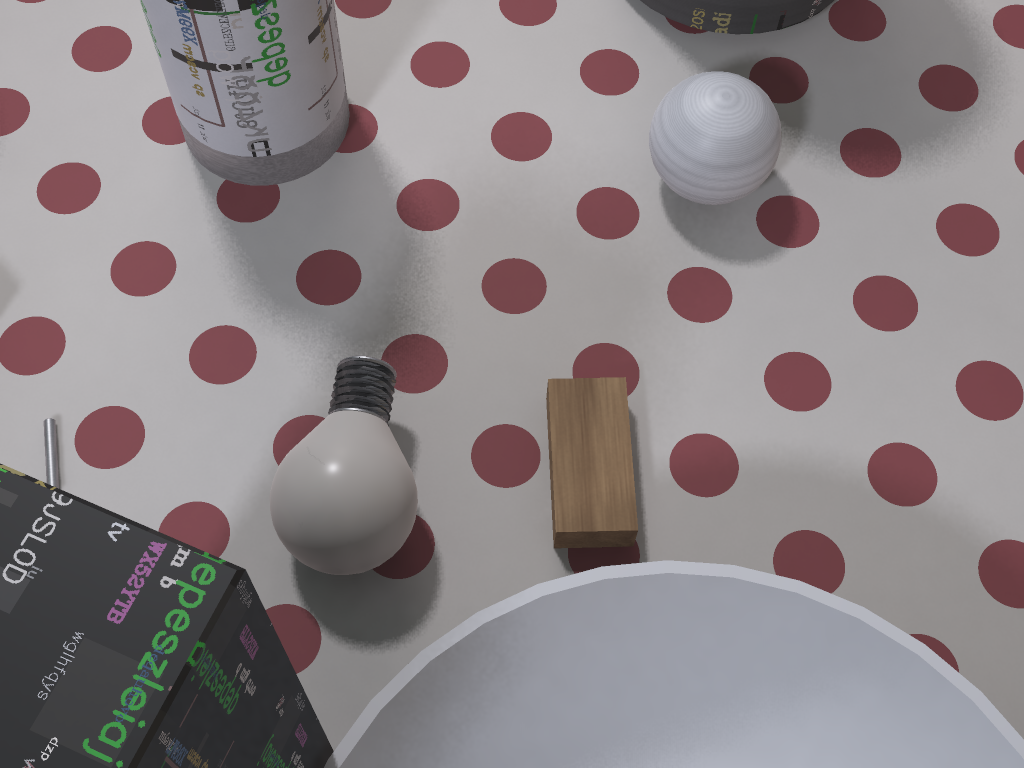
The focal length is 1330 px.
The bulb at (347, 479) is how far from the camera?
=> 33.0 centimetres
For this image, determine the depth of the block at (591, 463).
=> 36.1 centimetres
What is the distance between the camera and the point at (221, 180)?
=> 41.6 centimetres
